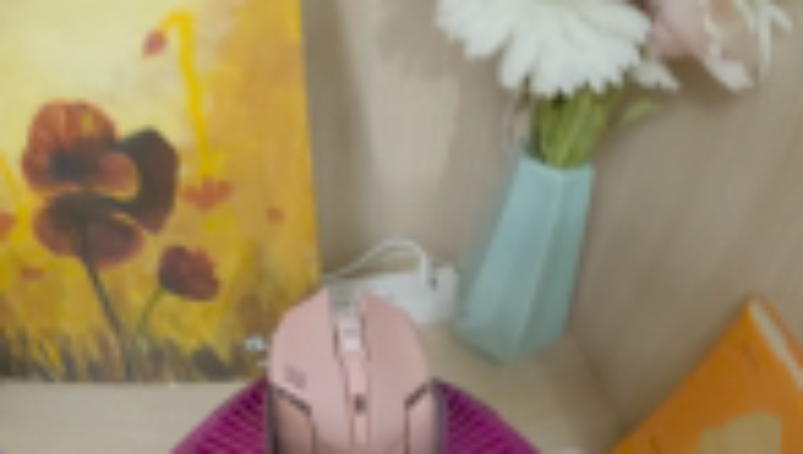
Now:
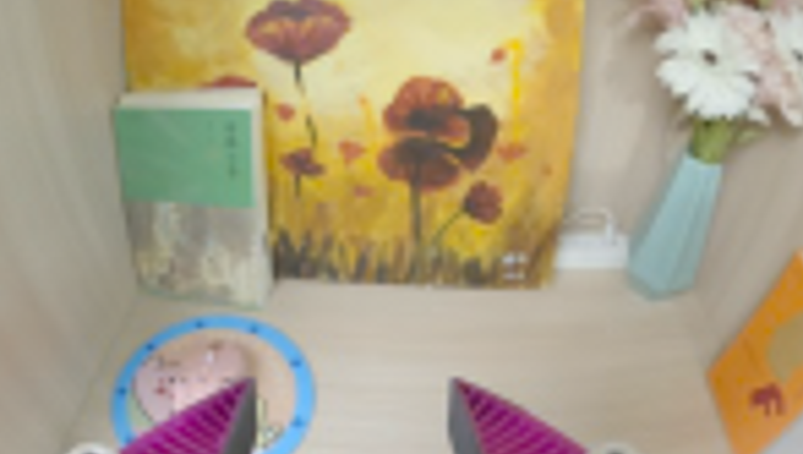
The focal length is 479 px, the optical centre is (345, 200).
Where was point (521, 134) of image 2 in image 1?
[217, 164]
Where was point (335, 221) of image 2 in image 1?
[19, 312]
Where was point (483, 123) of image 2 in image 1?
[154, 156]
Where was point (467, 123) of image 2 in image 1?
[129, 160]
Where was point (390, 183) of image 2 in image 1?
[58, 259]
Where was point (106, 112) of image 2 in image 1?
out of view
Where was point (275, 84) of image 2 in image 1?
out of view
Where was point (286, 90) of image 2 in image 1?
out of view
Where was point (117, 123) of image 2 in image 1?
out of view
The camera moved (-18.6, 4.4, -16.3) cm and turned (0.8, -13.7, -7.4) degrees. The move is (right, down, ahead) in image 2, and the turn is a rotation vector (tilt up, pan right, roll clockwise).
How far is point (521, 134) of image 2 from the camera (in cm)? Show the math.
Match in image 1: (217, 164)
Lens distortion: too large to triangulate
Depth ≈ 46.7 cm
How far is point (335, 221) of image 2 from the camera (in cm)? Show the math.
Match in image 1: (19, 312)
Lens distortion: too large to triangulate
Depth ≈ 53.8 cm
